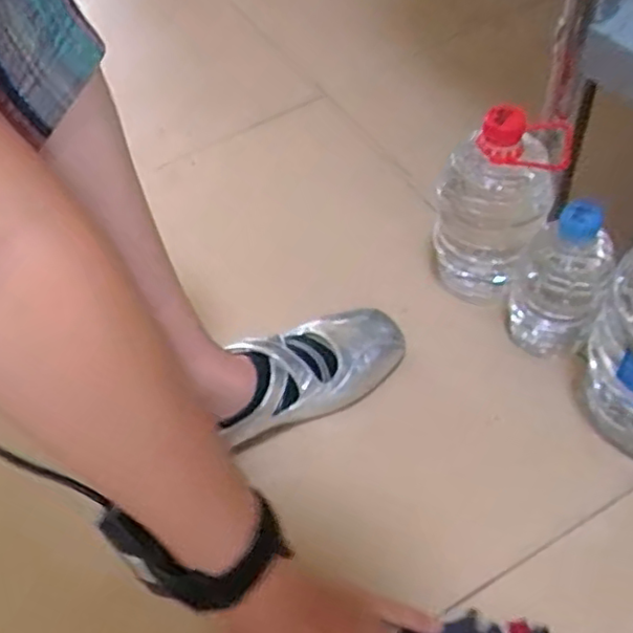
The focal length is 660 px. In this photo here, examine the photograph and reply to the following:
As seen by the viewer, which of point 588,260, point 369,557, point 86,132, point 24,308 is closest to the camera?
point 24,308

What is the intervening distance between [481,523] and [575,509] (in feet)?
0.247

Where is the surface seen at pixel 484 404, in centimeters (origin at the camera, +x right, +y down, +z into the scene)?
(15.3, 7.9, 60.3)

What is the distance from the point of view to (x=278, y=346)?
56.2 centimetres

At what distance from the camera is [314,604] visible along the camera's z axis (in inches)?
15.92

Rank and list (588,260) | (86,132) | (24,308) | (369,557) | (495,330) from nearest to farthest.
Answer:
(24,308)
(86,132)
(369,557)
(588,260)
(495,330)

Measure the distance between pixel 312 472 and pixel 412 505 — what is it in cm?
8.9

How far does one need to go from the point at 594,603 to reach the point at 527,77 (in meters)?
0.939

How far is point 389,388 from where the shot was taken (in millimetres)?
631

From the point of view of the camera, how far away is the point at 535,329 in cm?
64.1

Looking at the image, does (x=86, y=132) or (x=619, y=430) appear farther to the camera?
(x=619, y=430)

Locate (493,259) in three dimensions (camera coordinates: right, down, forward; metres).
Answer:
(0.169, -0.055, 0.636)

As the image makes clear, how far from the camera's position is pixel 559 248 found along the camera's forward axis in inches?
22.94

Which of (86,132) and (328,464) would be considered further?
(328,464)

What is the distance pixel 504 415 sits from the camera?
592mm

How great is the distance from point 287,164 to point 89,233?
0.589m

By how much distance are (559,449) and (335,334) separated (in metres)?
0.216

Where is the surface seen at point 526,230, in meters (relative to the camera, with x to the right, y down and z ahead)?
(0.188, -0.077, 0.594)

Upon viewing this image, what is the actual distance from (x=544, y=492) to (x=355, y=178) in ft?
1.395

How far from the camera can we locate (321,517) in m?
0.548

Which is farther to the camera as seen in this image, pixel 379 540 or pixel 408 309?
pixel 408 309

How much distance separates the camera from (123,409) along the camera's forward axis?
28.5cm

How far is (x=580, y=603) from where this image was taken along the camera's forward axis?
48.9 centimetres
